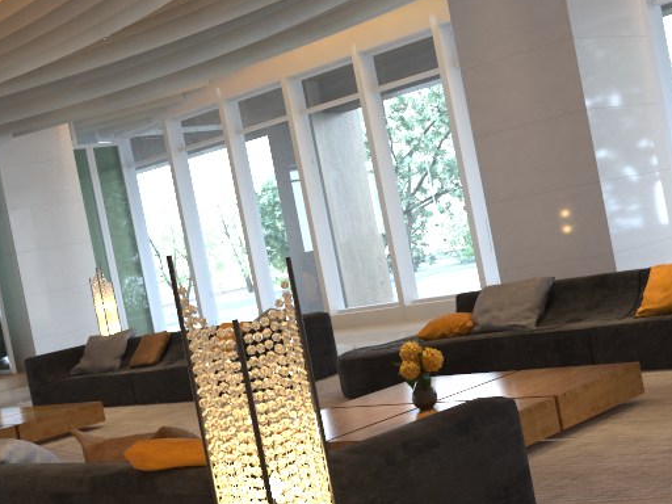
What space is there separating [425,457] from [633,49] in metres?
8.00

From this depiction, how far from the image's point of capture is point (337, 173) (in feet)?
51.6

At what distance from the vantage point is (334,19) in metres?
12.9

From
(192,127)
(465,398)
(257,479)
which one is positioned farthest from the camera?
(192,127)

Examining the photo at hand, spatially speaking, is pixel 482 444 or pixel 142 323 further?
pixel 142 323

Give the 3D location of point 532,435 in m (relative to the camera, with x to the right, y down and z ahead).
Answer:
(0.92, 0.86, 5.43)

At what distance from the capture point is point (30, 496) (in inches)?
156

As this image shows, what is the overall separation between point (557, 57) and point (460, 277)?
4.96 m

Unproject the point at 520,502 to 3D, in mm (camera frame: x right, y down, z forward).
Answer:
(568, 770, 3556)

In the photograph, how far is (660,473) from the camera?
4.58m

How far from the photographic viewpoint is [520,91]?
10.3 m

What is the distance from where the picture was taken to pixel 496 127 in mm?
10520

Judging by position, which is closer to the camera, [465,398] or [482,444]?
[482,444]

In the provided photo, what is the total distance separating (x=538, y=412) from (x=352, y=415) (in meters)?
1.18

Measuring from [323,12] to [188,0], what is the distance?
1.99 metres

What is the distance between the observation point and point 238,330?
230 cm

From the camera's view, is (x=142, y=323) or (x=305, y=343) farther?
(x=142, y=323)

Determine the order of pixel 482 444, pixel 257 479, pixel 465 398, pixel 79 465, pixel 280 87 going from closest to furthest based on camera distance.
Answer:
1. pixel 257 479
2. pixel 482 444
3. pixel 79 465
4. pixel 465 398
5. pixel 280 87

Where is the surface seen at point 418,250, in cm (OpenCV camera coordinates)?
(106, -2, 1492)

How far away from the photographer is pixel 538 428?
5.47 meters

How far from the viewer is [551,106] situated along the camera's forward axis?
33.1 feet

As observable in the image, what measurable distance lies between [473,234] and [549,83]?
4110 mm

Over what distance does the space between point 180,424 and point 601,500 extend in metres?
5.15
